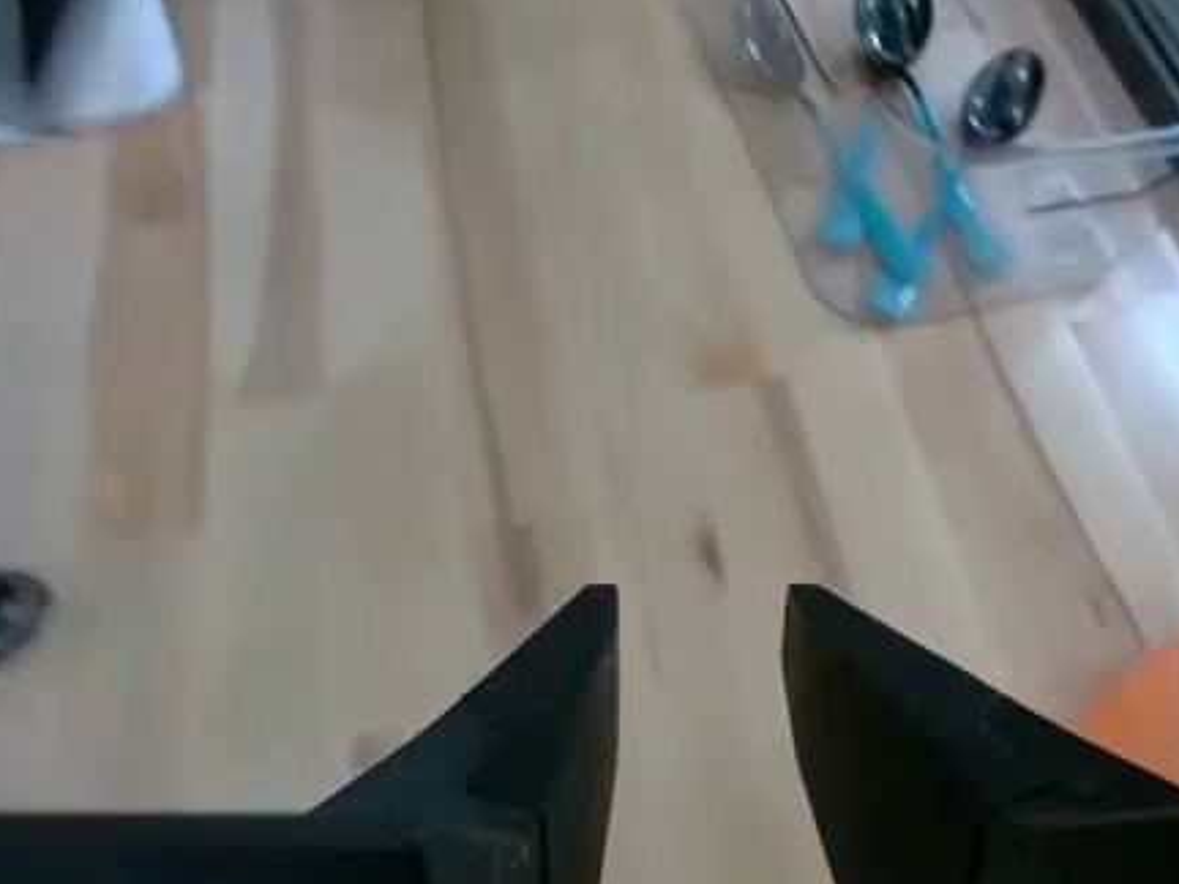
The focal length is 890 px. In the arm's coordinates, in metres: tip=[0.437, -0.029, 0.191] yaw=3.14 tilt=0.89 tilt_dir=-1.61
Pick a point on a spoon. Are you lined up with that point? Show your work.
Spoon: at (1002, 94)
Where the gripper would land if lowered straight down: (640, 848)
Gap right in the picture: about 0.169 m
Gap up in the picture: about 0.330 m
Picture right, in the arm's axes = (cos(yaw), sin(yaw)) = (cos(3.14), sin(3.14)) = (-1.000, 0.002)
Picture up, in the arm's axes = (-sin(yaw), cos(yaw)) = (-0.002, -1.000)
Move = gap right * picture right + gap up * picture up = 0.169 * (-1.000, 0.002) + 0.330 * (-0.002, -1.000) = (-0.170, -0.330) m
Target = tip + move = (0.437, -0.029) + (-0.170, -0.330) = (0.267, -0.359) m
Distance to move = sqrt((-0.170)^2 + (-0.330)^2) = 0.371 m
Lined up (within 0.02 m)? 0.371 >= 0.02, so no
